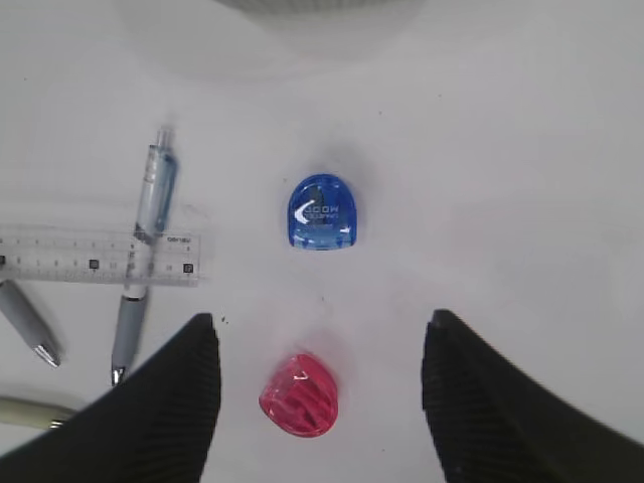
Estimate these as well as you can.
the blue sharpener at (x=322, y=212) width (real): 3.6 centimeters.
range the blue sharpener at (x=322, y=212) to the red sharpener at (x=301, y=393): 10.0 centimeters.
